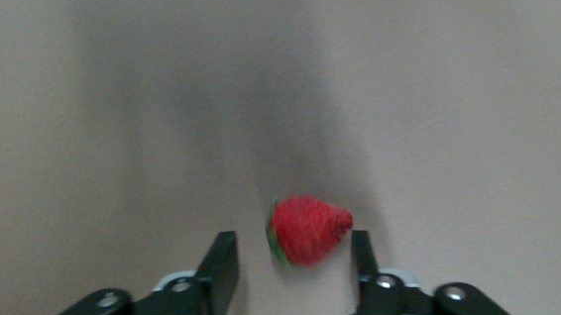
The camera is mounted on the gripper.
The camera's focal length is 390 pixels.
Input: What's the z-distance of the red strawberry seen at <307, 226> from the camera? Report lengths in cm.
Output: 17.0
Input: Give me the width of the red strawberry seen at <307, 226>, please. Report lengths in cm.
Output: 3.5
